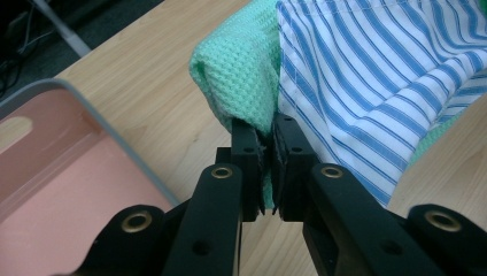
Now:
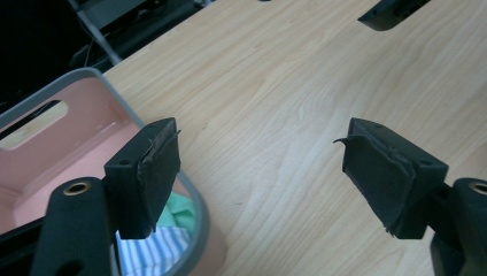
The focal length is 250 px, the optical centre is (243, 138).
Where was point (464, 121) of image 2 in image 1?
[450, 134]
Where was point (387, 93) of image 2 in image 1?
hidden
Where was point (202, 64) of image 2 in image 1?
[184, 63]
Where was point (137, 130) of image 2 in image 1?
[116, 143]
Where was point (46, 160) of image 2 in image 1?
[10, 183]
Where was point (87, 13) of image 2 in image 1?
out of view
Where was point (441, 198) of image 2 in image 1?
on the gripper
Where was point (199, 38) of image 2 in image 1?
[177, 30]
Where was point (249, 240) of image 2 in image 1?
[255, 265]
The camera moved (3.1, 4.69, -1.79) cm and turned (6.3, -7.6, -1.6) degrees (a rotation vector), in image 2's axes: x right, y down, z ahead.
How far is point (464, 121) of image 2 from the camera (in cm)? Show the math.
Same point in image 1: (450, 134)
Lens distortion: small
Corrected for the turn = (450, 134) rotated by (-6.3, 7.6, 1.6) degrees = (514, 170)
Parallax in x = 514 - 464 = 50 px
Pixels from centre = 514 - 243 = 271 px
Depth = (focal length · move right - pixels from centre · move ahead) / parallax = (250 · 3.1 - 271 · (-1.79)) / 50 = (775 - (-485.09)) / 50 = 1260.09 / 50 = 25.2 cm
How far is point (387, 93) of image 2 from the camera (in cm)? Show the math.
Same point in image 1: hidden, so can't triangulate
Estimated depth ≈ 28.4 cm
